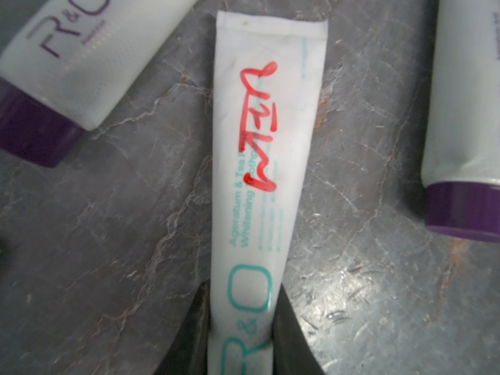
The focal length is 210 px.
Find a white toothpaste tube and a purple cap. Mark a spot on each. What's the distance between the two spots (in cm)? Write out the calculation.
White toothpaste tube: pixel (70, 64), depth ~ 7.6 cm
Purple cap: pixel (10, 119), depth ~ 7.4 cm
Offset across the image ~ 2.7 cm
Depth offset = 7.6 - 7.4 = 0.2 cm
Total distance = sqrt(offset across the image**2 + depth offset**2) = sqrt(2.7**2 + 0.2**2) = 2.7 cm
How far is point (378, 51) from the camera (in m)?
0.106
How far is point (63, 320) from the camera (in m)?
0.091
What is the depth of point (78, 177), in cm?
9.3
